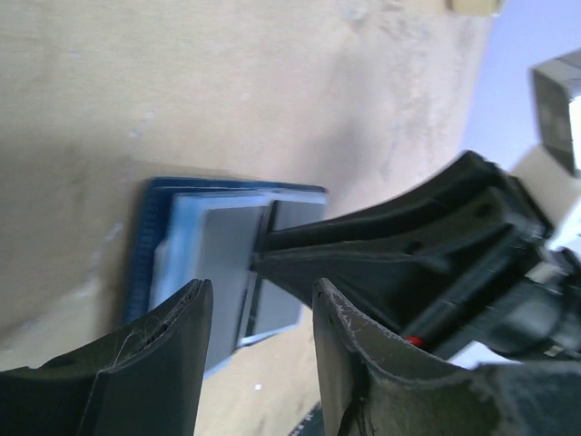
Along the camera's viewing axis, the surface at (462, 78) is 55 cm out.
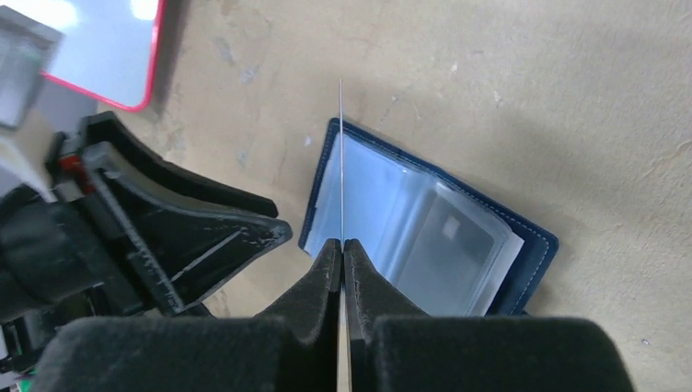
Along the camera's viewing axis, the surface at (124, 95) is 41 cm out.
